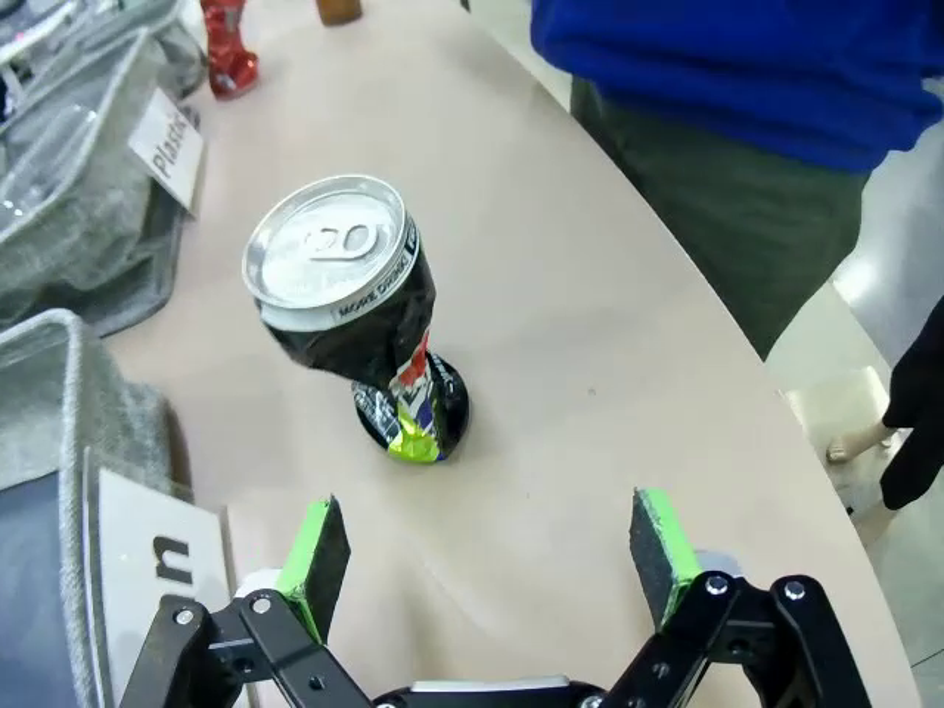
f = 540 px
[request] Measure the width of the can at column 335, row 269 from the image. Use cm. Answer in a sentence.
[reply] The can at column 335, row 269 has a width of 5cm.
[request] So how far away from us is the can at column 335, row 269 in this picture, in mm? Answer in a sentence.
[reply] The range from the camera to the can at column 335, row 269 is 151mm.
